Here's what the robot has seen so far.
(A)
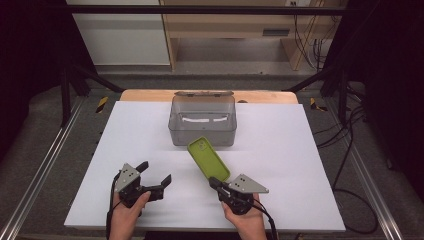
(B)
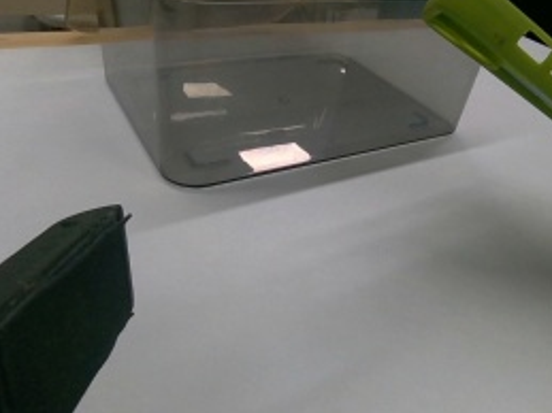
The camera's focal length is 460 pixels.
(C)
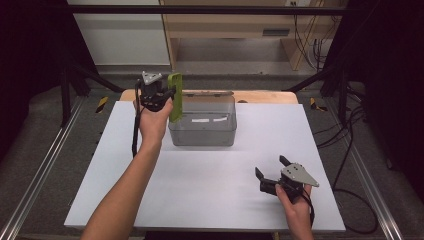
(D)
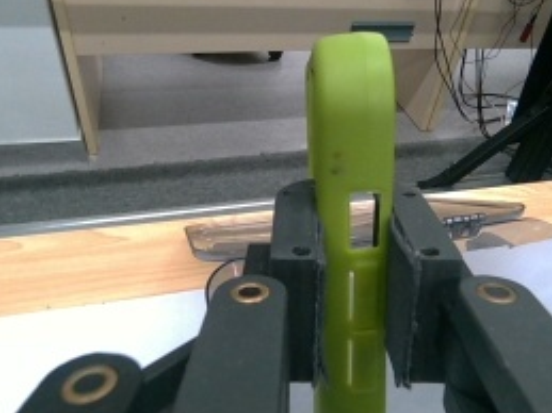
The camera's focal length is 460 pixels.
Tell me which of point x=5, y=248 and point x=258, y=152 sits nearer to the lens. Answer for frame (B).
point x=5, y=248
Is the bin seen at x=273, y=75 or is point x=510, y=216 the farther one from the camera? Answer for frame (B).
point x=510, y=216
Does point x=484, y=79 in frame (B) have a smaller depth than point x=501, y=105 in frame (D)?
yes
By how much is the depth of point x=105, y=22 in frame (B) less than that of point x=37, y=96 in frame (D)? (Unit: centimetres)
99.2 cm
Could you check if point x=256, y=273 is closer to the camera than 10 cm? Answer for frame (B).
no
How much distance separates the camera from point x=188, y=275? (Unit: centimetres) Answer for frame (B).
20.2 cm
